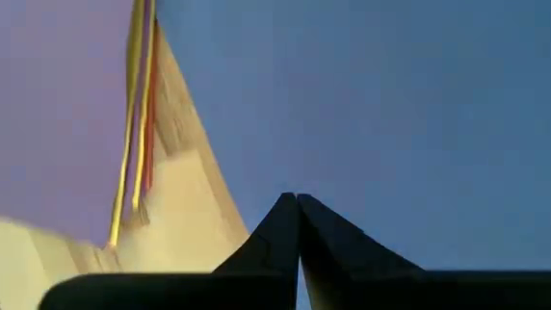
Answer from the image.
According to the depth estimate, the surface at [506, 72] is 5.7 inches from the camera.
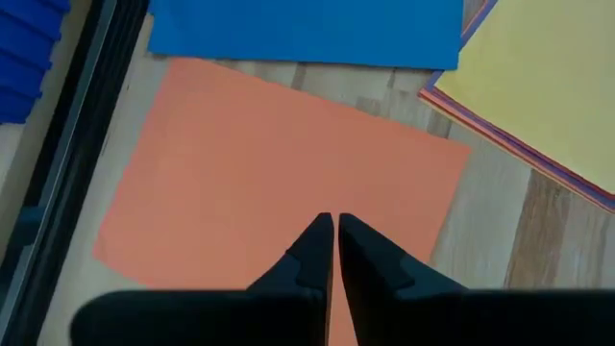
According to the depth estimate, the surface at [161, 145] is 12.5 inches from the camera.
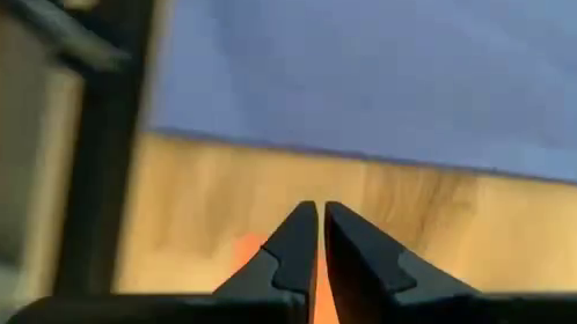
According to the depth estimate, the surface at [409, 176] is 5.9 inches from the camera.
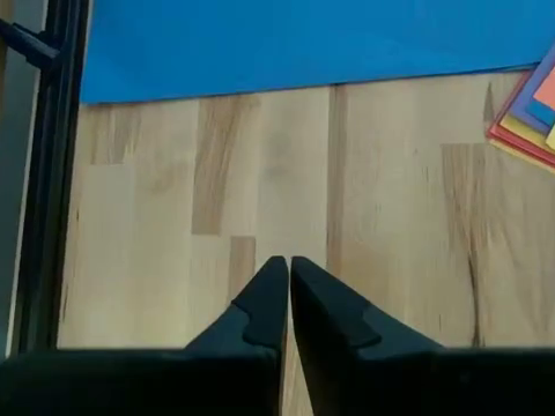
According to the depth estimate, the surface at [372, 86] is 9.2 inches from the camera.
